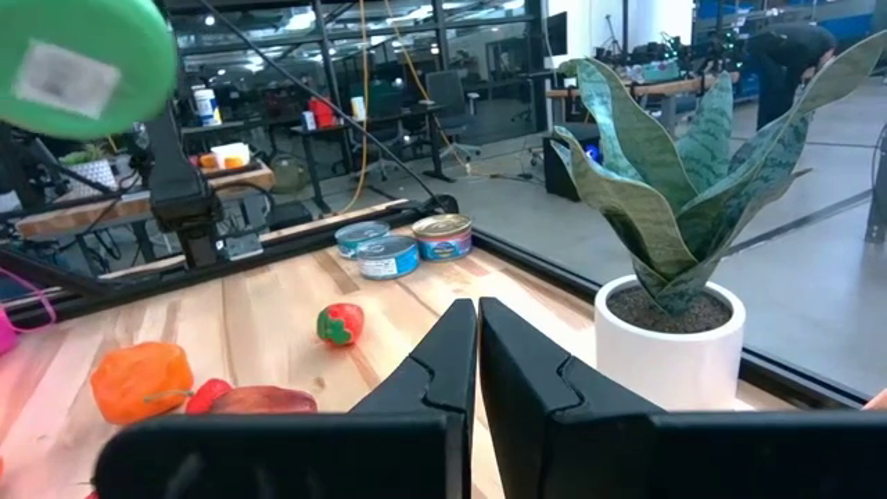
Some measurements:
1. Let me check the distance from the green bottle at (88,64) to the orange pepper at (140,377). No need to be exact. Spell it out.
Thirty centimetres.
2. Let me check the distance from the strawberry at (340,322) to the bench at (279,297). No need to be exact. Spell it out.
Nineteen centimetres.
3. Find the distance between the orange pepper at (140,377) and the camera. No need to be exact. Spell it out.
Thirty-seven centimetres.
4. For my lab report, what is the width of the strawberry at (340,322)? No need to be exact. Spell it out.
Five centimetres.
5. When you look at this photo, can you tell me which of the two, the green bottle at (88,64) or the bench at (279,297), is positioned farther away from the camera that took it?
The bench.
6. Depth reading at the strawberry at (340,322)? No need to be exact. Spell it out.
Forty-five centimetres.
